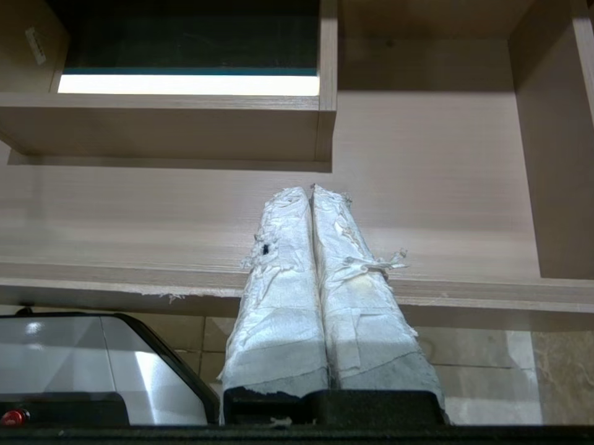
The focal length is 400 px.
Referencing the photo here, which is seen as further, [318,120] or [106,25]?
[106,25]

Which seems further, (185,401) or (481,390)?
(481,390)

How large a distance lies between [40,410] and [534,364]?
73.2 cm

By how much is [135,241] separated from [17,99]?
20.4 cm

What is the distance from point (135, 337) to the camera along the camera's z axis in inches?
18.87

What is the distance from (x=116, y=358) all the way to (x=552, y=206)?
524 mm

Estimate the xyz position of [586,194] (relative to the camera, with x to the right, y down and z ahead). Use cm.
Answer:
(28.2, -2.7, 40.8)

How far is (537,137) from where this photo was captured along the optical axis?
490 mm

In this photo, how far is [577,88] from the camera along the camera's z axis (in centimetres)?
42.9

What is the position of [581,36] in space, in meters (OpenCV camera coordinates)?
(0.296, -0.194, 0.437)

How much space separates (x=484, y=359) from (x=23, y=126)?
2.488ft

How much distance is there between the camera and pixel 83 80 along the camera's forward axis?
0.615 m

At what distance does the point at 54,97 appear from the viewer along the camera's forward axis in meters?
0.423

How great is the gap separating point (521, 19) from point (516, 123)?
0.136m

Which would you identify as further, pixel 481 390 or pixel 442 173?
pixel 481 390

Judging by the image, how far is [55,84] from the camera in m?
0.591

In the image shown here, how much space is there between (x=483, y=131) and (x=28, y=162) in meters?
0.604

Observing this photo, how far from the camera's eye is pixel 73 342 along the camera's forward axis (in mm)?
462

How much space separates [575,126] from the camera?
42.9 centimetres

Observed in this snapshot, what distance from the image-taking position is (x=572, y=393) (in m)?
0.612

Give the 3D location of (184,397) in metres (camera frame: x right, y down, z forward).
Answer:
(-0.135, 0.210, 0.471)
